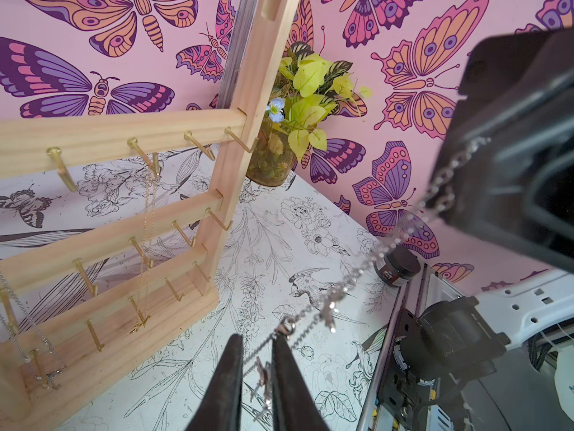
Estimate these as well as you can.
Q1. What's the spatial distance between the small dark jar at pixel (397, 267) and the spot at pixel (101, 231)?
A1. 52.8 cm

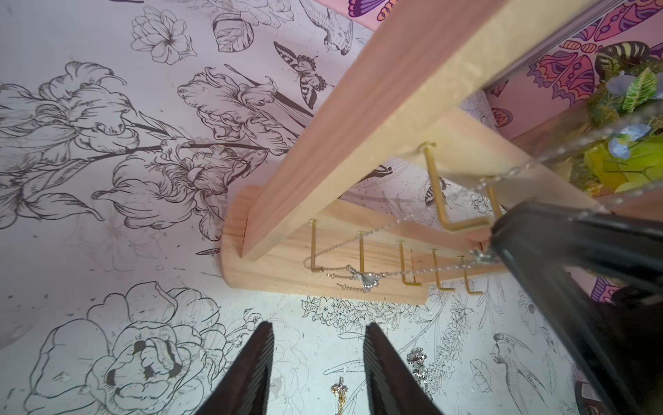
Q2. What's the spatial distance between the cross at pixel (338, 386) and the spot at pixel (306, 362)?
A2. 4.0 cm

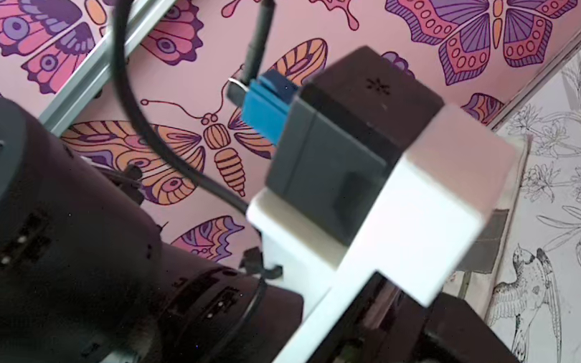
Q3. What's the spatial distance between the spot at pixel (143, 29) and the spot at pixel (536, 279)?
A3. 48.3 cm

